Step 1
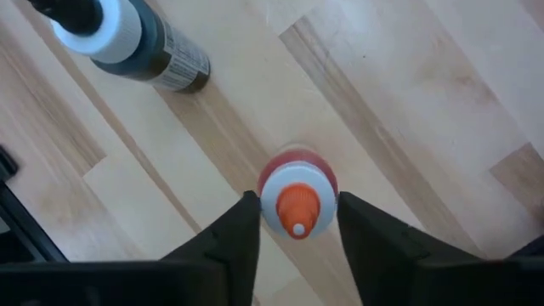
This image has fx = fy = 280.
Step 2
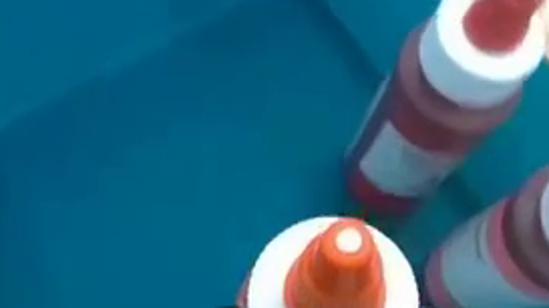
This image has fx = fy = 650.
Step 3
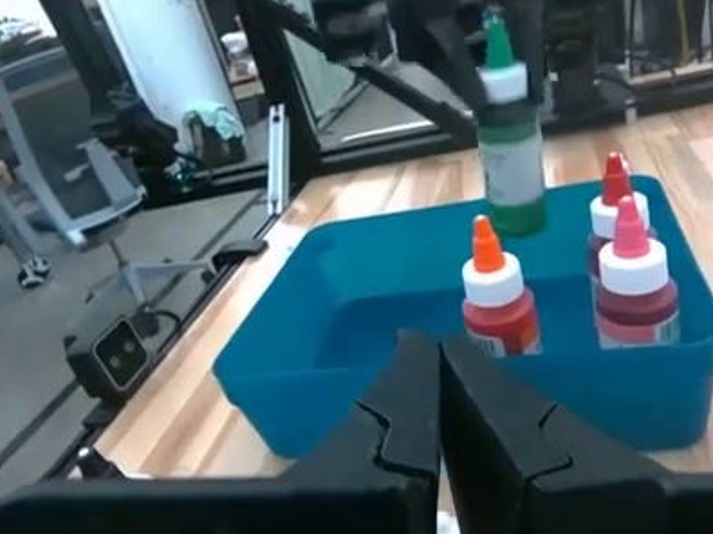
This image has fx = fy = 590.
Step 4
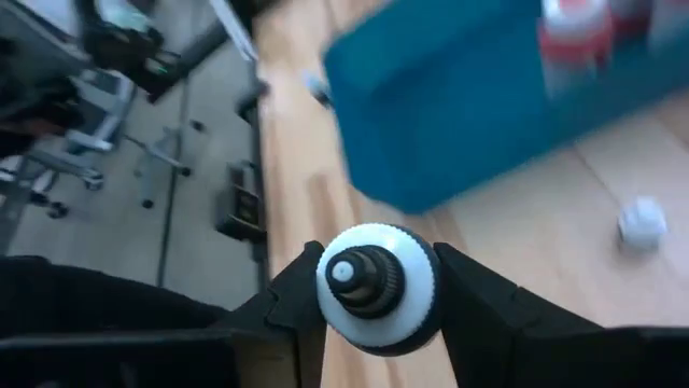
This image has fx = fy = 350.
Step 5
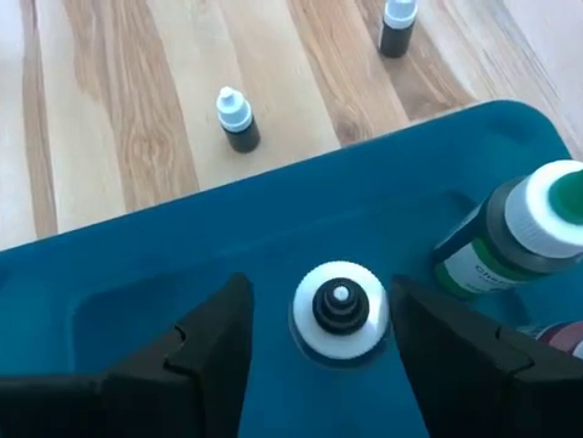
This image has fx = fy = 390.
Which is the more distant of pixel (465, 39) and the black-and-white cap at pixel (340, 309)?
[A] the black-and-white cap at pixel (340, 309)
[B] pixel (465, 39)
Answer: B
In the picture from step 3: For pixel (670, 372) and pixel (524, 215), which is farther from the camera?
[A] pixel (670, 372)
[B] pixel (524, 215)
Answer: B
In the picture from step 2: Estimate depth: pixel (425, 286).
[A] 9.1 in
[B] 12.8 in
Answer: A
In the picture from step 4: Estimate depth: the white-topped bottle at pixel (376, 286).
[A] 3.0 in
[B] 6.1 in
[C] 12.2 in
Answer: A
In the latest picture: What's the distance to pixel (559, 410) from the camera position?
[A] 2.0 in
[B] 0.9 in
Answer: A
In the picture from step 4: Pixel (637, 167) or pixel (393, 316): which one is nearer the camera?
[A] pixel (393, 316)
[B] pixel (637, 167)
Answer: A
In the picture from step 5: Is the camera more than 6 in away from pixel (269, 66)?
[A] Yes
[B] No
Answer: A
